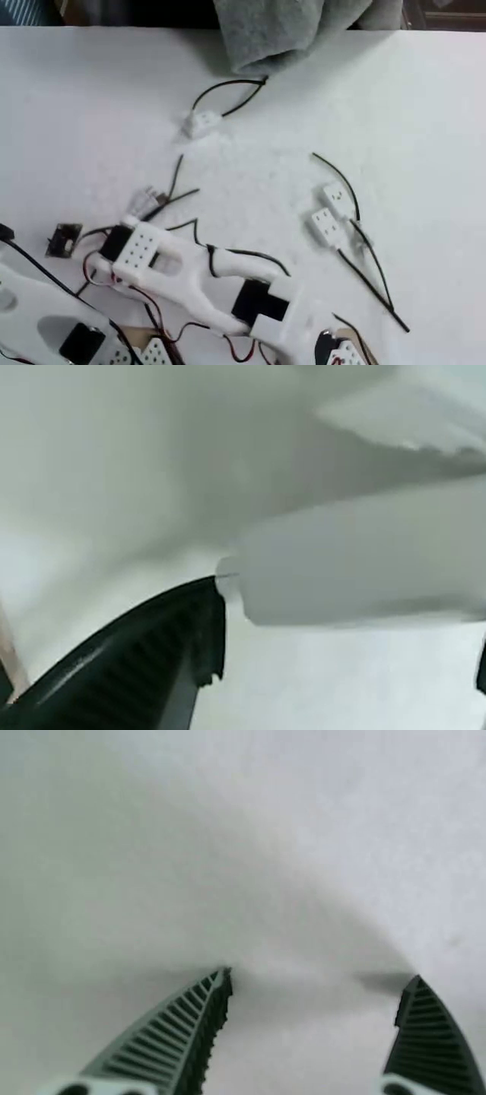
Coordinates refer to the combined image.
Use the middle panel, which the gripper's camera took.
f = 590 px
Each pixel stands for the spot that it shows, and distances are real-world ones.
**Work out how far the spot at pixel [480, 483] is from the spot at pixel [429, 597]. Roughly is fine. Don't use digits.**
twenty-one millimetres

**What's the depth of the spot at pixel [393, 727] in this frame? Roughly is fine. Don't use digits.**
one hundred forty-five millimetres

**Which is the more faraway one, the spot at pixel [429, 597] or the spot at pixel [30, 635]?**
the spot at pixel [30, 635]

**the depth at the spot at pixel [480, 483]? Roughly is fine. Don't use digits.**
ninety-nine millimetres

